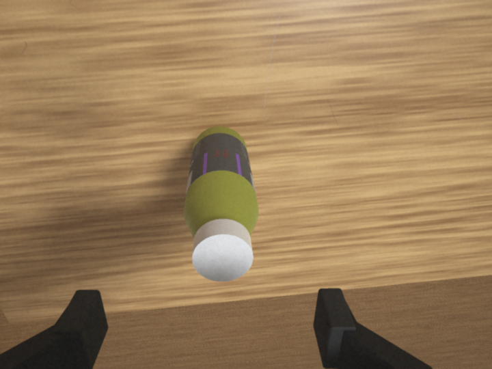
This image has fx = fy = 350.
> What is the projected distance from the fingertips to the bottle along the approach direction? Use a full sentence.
Measured along the approach axis, the fingertips are short of the bottle by 0.05 metres.
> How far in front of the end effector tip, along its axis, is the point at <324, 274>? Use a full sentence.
The along-axis distance from the fingertips to the point at <324, 274> works out to 0.17 metres.
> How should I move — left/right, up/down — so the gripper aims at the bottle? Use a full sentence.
The alignment correction needed for the bottle in the end effector's frame is 0.00 metres right and 0.02 metres up.
